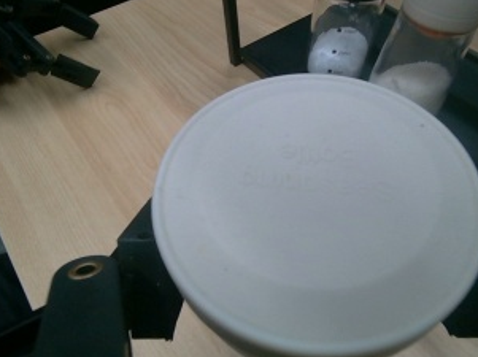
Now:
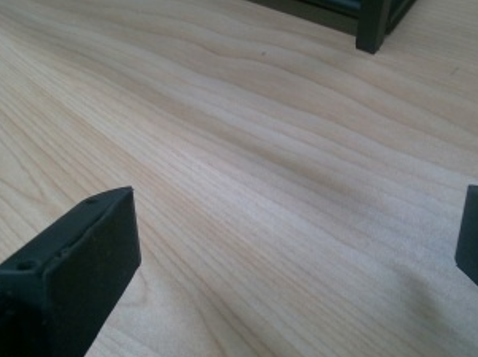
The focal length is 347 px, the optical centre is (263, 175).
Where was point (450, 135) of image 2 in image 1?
out of view
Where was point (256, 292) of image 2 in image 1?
out of view
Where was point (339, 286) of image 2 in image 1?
out of view
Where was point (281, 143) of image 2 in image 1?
out of view
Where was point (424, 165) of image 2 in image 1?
out of view
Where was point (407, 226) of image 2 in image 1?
out of view
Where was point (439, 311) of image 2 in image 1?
out of view
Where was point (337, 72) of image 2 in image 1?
out of view
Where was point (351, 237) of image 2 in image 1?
out of view
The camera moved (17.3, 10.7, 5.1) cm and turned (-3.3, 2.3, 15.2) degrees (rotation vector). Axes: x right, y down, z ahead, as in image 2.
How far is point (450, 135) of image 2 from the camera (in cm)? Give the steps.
In image 1: out of view, so can't triangulate
Depth by eye ≈ 13.1 cm
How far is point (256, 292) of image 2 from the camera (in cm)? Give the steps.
In image 1: out of view, so can't triangulate
Depth by eye ≈ 11.2 cm
